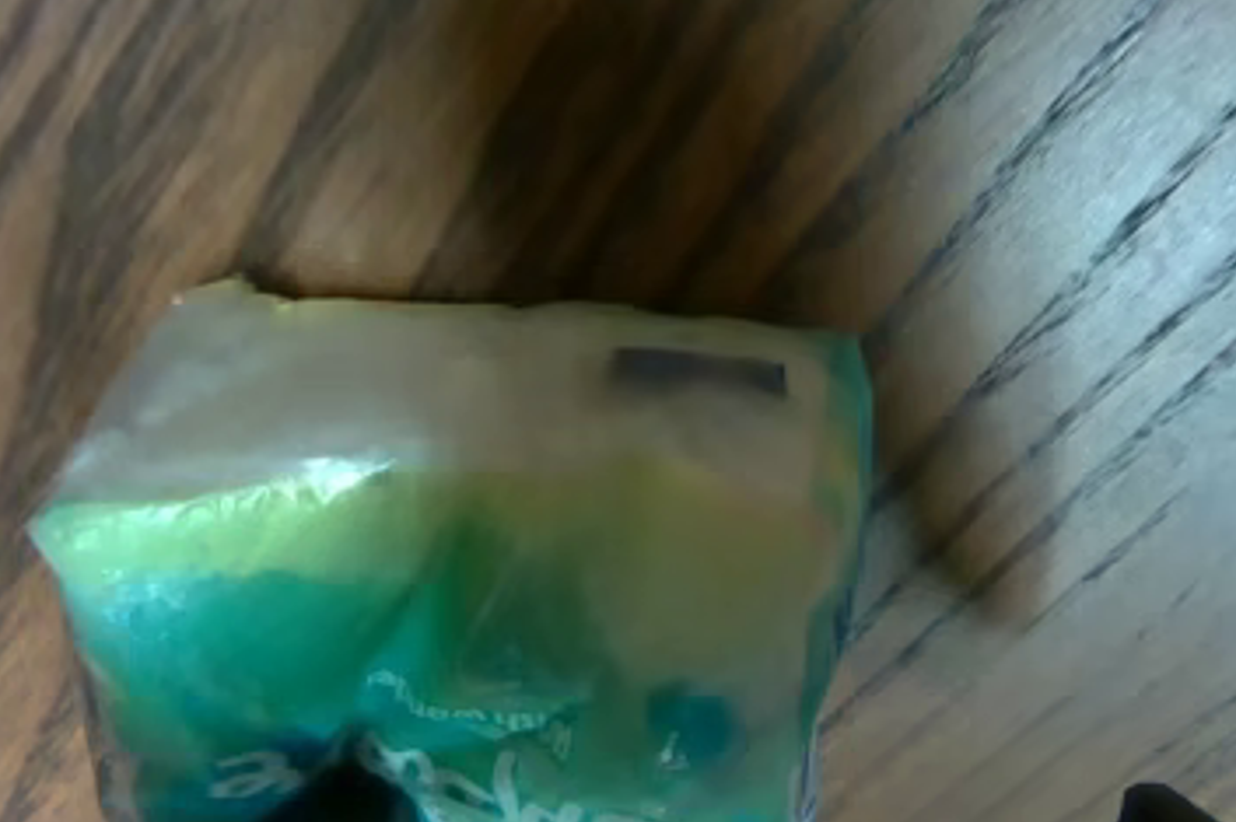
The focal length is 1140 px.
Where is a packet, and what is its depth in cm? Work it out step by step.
Location: (446, 536)
Endpoints: (79, 645), (818, 707)
Span in the image = √((818 − 79)² + (707 − 645)²) = 742 px
Physical span ≈ 5.0 cm
Distance = focal length × physical span / span in the image = 1140 × 5.0 / 742 = 7.7 cm
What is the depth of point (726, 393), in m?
0.079
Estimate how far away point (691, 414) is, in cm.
7.7
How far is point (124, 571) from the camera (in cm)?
7.3
